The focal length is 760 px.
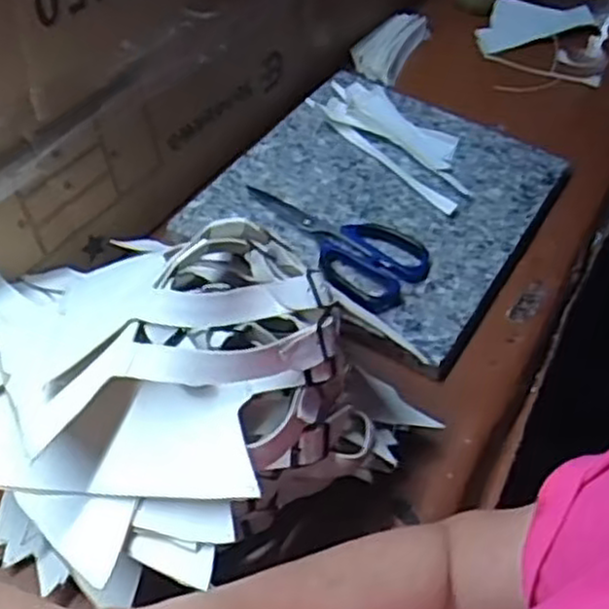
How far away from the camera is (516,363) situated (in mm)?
620

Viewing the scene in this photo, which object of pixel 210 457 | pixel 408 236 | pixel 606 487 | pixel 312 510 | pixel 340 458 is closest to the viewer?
pixel 606 487

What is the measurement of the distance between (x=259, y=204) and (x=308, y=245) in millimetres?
68

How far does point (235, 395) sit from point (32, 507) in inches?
5.04

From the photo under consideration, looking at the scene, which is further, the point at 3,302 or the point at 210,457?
the point at 3,302

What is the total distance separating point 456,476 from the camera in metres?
0.544

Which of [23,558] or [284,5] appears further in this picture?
[284,5]

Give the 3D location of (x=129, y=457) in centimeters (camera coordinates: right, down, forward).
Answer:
(-9.3, 8.1, 40.4)

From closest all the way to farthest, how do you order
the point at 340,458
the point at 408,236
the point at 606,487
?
the point at 606,487
the point at 340,458
the point at 408,236

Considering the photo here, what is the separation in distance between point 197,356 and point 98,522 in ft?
0.342

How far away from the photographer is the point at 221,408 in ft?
1.322

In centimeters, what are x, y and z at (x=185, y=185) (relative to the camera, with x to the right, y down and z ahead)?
(-11.4, -11.4, 72.6)

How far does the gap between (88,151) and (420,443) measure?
13.16 inches

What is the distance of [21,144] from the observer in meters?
0.528

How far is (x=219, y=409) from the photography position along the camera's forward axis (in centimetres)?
40.3

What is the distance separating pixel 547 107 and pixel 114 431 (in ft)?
2.227

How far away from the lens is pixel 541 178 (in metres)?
0.731

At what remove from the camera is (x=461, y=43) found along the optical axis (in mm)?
943

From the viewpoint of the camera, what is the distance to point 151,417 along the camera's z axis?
0.410 metres

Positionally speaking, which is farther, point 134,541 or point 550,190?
point 550,190

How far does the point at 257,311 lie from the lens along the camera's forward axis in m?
0.415

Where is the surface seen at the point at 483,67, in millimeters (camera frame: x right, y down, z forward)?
(216, -285, 903)

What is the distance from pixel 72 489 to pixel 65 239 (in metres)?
0.247
